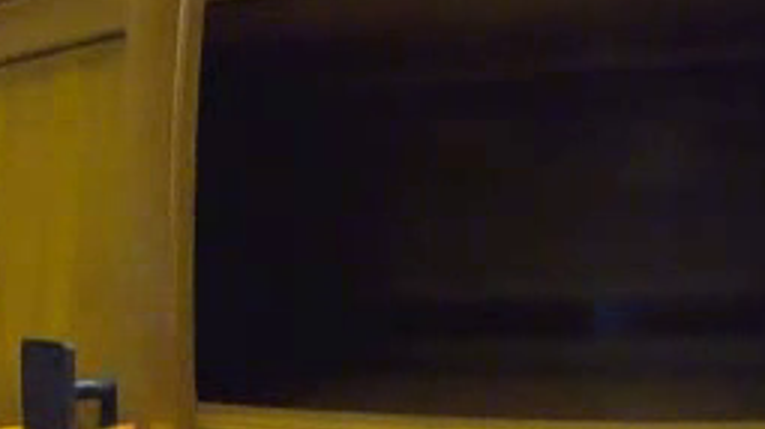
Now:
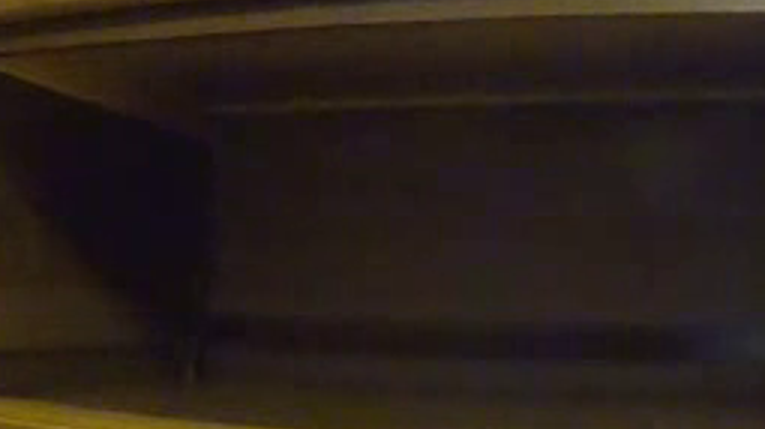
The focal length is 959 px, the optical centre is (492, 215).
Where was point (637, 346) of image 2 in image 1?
[619, 321]
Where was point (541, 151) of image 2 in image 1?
[516, 125]
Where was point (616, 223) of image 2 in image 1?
[594, 195]
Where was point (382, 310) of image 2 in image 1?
[366, 291]
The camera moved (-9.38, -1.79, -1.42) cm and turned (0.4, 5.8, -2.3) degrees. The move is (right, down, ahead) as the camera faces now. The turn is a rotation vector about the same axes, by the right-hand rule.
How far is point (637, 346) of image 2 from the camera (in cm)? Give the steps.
Same point in image 1: (619, 321)
Lens distortion: too large to triangulate
Depth ≈ 74.0 cm
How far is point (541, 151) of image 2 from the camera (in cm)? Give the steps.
Same point in image 1: (516, 125)
Lens distortion: too large to triangulate
Depth ≈ 77.6 cm
